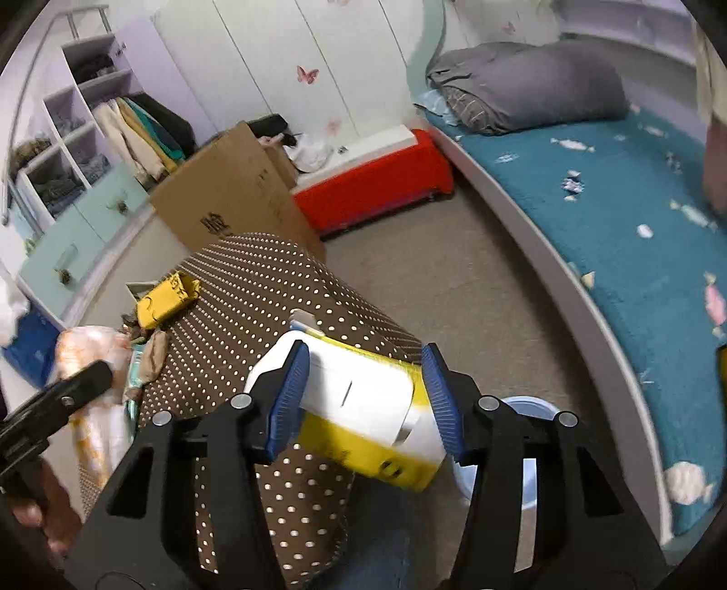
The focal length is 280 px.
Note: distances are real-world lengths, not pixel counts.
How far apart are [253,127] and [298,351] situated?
149.3 centimetres

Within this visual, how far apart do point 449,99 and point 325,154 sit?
2.400 ft

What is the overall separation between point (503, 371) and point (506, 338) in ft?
0.387

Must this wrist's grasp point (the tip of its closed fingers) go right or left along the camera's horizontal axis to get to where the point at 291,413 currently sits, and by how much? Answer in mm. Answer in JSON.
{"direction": "left", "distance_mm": 25}

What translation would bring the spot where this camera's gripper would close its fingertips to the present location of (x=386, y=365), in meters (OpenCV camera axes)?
(0.008, -0.001, -0.016)

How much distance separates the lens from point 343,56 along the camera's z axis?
114.8cm

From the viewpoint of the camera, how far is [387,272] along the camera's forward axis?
1.259m

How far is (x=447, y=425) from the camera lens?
7.6cm

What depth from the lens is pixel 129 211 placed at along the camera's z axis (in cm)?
87.3

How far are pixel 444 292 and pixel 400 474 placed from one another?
1.018 meters

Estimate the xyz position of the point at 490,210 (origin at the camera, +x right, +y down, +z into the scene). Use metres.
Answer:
(0.618, -0.345, 1.263)

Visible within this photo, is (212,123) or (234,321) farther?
(212,123)

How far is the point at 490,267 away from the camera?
104.9 centimetres

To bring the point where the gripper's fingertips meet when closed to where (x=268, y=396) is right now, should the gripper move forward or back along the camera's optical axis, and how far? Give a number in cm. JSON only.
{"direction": "back", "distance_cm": 5.2}

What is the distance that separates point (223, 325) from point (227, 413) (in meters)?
0.221

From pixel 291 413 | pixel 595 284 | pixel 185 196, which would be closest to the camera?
pixel 291 413

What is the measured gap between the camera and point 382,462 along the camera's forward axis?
94 millimetres

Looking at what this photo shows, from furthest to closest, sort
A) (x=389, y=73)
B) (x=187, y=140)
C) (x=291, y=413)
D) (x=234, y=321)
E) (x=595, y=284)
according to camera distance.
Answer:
(x=389, y=73) > (x=187, y=140) > (x=595, y=284) > (x=234, y=321) > (x=291, y=413)

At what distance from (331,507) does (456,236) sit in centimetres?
124.7

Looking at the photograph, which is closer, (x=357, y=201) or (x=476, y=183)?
(x=476, y=183)

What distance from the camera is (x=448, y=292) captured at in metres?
1.057

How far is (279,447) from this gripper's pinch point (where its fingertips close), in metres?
0.069

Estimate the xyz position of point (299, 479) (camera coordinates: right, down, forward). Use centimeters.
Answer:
(-3.9, 11.8, 13.2)

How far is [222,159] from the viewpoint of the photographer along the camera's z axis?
840 millimetres

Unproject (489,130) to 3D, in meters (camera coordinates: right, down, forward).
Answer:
(0.465, -0.563, 0.869)

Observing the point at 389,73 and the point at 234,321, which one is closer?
the point at 234,321

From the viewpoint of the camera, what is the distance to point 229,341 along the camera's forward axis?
24.0cm
